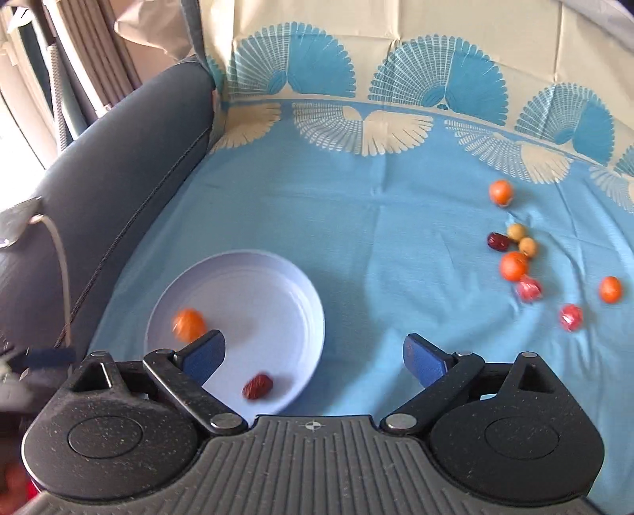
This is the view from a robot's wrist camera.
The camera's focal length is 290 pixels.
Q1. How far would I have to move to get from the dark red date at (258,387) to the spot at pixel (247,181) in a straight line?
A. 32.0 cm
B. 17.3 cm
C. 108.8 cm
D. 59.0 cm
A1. A

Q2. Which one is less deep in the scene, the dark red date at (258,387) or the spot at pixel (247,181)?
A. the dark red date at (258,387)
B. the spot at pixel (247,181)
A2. A

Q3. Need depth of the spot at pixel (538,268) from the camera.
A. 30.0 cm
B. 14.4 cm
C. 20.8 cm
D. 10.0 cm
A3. A

